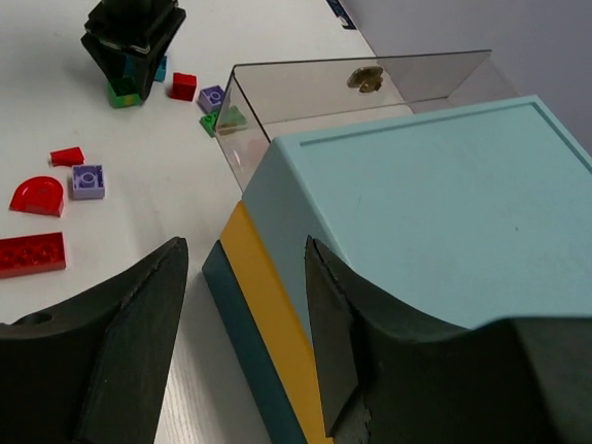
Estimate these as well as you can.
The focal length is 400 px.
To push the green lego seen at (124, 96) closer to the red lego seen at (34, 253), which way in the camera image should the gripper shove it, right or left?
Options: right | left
left
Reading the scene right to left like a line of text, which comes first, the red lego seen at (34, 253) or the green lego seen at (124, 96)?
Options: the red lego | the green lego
the green lego
